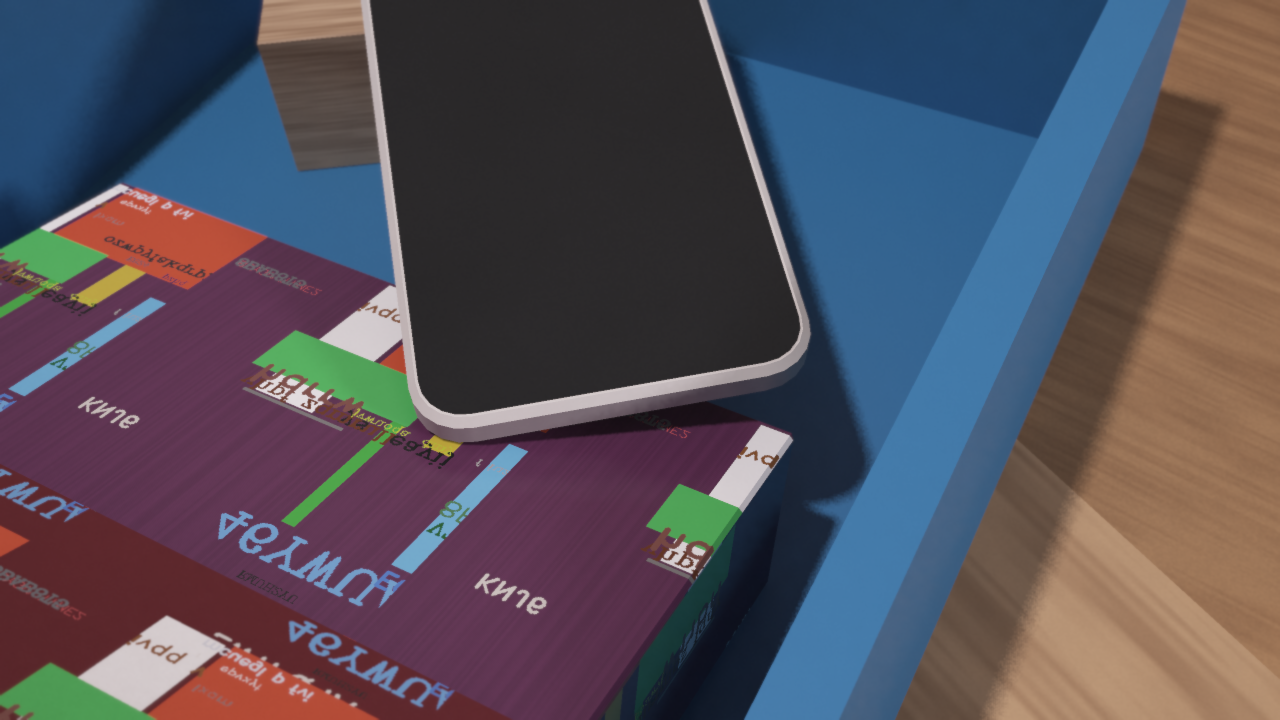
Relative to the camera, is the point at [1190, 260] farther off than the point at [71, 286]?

yes

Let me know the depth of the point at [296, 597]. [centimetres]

21.5 cm

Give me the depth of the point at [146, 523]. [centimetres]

22.5 cm

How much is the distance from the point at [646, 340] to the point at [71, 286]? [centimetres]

12.1 cm

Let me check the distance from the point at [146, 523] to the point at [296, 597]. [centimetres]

3.1 cm

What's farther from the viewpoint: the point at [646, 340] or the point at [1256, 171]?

the point at [1256, 171]

